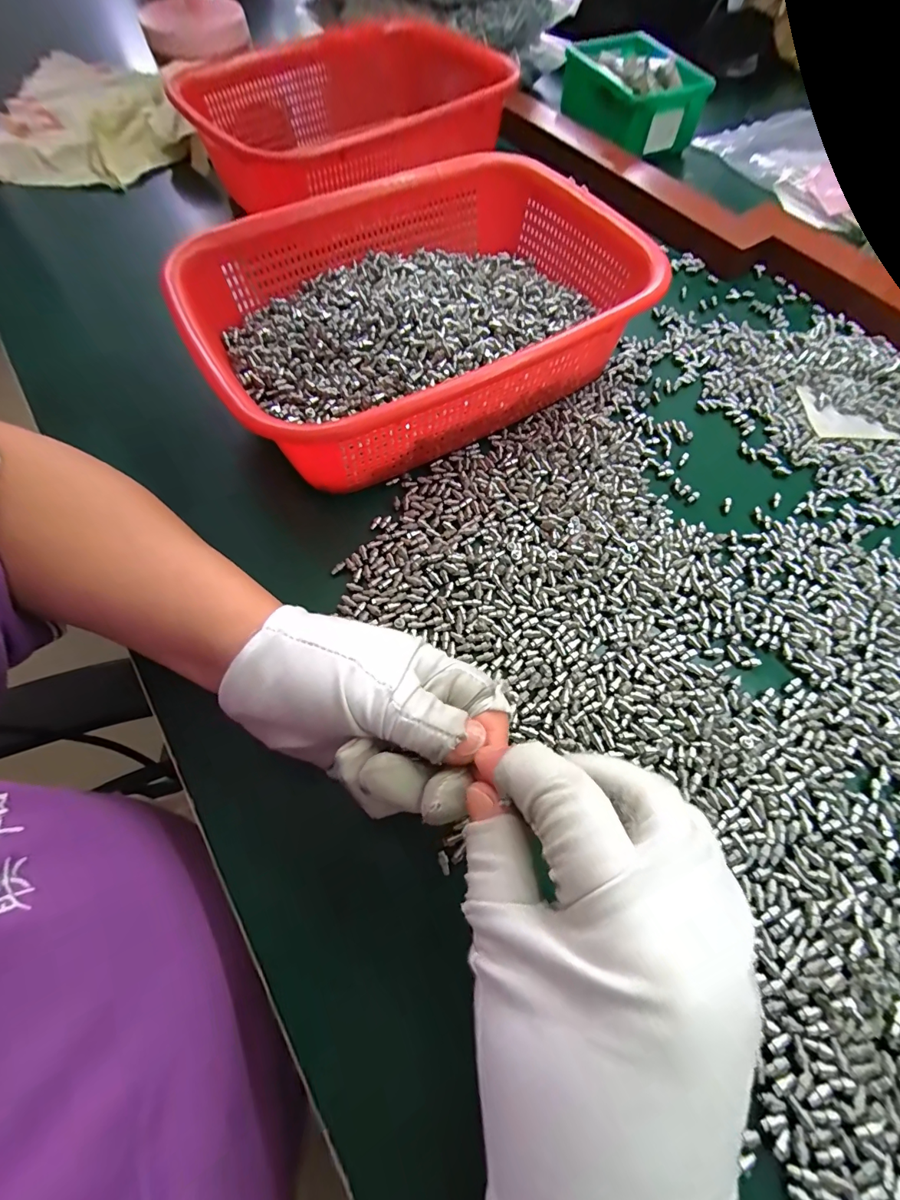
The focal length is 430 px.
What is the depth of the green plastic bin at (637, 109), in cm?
47.8
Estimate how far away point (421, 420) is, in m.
0.27
